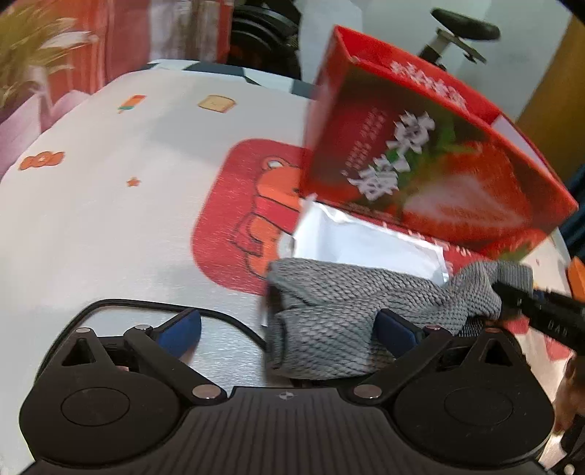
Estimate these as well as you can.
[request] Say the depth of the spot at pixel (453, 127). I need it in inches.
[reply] 6.1 inches.
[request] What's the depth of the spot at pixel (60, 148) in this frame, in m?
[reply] Maybe 0.205 metres.
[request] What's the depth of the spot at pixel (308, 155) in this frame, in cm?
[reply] Maybe 22.2 centimetres.
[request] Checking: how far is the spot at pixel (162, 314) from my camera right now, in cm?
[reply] Estimated at 15.3 centimetres.
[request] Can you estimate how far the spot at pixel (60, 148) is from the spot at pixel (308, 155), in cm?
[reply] Roughly 26.5 centimetres.
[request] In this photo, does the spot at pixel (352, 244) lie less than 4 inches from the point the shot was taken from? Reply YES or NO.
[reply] NO
